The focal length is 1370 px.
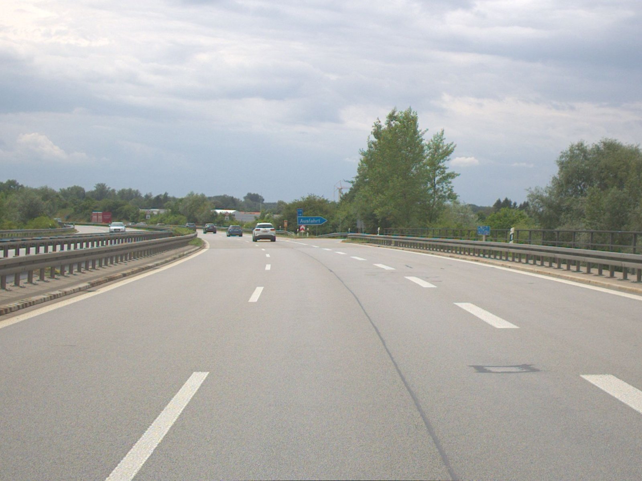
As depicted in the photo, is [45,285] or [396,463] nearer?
[396,463]

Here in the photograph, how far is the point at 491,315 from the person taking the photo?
2202 cm

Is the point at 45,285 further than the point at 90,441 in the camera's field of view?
Yes

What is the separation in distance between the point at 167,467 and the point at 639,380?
5.93 metres

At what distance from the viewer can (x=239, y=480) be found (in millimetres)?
8090

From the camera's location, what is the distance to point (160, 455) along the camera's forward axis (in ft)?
29.5

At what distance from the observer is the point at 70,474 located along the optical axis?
831 centimetres

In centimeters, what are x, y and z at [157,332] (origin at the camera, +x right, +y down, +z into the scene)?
(-223, 125, 1877)

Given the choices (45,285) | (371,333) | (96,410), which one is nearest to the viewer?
(96,410)

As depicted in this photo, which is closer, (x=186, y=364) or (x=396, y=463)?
(x=396, y=463)

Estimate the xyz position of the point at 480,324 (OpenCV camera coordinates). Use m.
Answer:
(2.34, 1.23, 20.04)

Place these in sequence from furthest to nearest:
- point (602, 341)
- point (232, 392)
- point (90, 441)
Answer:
point (602, 341)
point (232, 392)
point (90, 441)

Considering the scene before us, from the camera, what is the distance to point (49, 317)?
22.0 meters

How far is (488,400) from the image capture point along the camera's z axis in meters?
11.5

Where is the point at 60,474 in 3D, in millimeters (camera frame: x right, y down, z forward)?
(-1581, 1413, 8364)

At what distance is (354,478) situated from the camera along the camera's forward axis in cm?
817

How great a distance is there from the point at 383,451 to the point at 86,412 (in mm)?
2999

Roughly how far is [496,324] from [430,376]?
6408 millimetres

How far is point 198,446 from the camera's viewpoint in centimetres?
942

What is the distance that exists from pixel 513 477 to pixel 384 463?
0.91 m

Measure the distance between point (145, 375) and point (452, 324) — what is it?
739cm

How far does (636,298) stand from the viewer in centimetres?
2634

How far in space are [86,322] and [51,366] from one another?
247 inches
